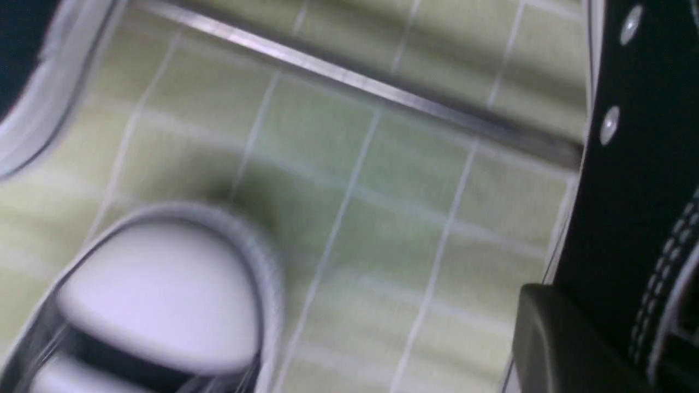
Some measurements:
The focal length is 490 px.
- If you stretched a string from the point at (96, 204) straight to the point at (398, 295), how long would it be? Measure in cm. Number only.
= 14.8
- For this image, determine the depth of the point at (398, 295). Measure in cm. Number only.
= 23.5
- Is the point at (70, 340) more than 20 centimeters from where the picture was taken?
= No
